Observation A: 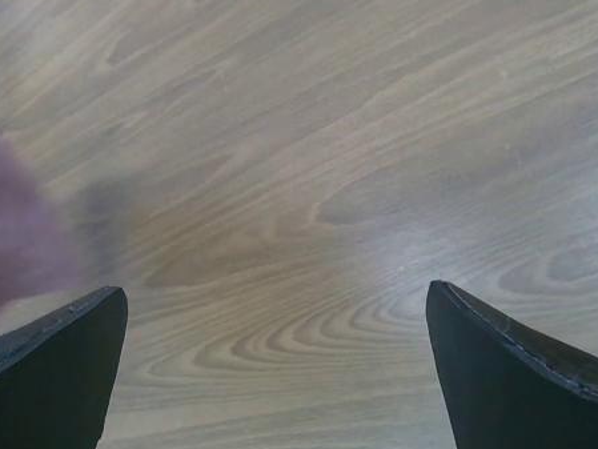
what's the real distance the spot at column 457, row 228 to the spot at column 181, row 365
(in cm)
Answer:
21.3
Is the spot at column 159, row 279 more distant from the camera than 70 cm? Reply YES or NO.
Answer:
NO
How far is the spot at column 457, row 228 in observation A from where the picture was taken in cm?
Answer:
27.9
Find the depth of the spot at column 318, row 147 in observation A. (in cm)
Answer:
33.5
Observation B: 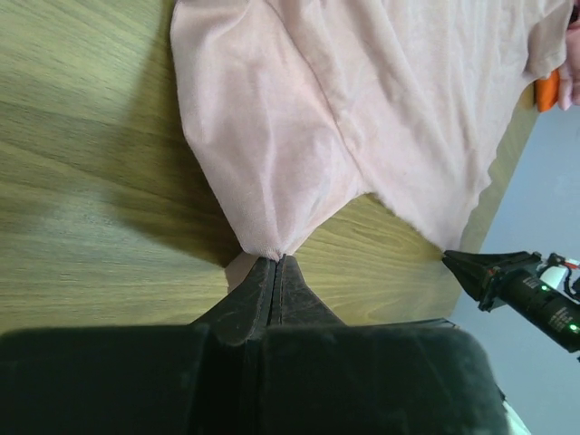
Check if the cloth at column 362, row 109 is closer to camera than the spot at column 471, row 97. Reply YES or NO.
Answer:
YES
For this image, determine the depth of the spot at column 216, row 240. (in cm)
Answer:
22.7
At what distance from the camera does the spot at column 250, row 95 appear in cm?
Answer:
19.3
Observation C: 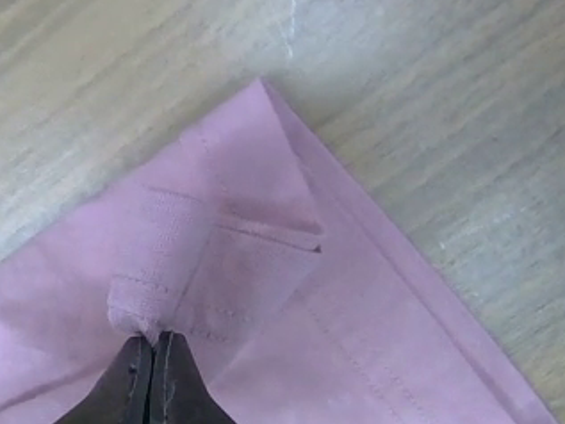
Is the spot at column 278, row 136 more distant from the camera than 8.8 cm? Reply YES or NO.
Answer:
YES
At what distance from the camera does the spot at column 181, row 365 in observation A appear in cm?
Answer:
37.0
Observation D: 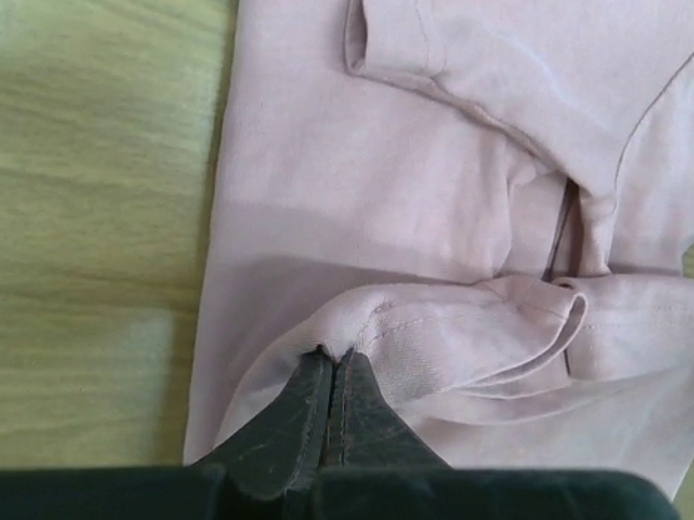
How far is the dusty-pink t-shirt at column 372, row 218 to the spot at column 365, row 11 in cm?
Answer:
5.9
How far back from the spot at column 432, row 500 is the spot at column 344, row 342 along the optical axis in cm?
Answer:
11.1
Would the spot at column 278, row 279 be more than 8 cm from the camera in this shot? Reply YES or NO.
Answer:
YES
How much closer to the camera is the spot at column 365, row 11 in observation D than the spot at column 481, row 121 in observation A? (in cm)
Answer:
11.8
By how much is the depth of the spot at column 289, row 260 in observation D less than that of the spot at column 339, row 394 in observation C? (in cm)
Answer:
2.9
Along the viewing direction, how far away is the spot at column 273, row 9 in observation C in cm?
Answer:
19.4
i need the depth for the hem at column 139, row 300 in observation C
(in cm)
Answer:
19.1
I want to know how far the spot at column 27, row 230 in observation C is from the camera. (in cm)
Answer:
19.9
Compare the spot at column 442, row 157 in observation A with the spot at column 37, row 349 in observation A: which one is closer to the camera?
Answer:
spot at column 37, row 349 in observation A
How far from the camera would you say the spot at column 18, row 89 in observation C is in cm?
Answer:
19.4
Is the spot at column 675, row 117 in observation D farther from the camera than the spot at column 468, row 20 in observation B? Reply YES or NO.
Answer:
NO
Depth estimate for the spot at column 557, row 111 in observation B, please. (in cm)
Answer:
74.5
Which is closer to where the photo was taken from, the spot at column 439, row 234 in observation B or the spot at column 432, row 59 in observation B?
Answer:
spot at column 432, row 59 in observation B
